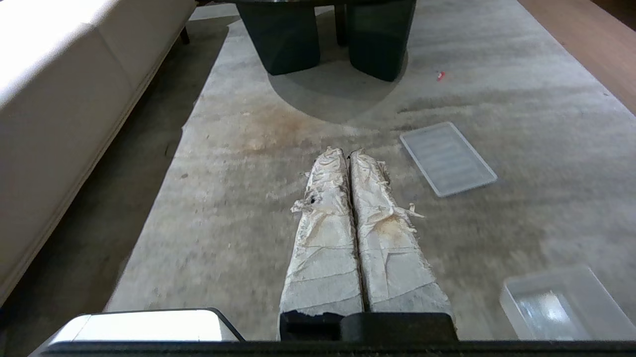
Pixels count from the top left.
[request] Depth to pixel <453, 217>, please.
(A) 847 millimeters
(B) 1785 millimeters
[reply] A
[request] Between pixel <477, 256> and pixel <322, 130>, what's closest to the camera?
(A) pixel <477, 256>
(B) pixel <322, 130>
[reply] A
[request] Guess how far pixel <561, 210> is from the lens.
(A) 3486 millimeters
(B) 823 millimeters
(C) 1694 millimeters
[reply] B
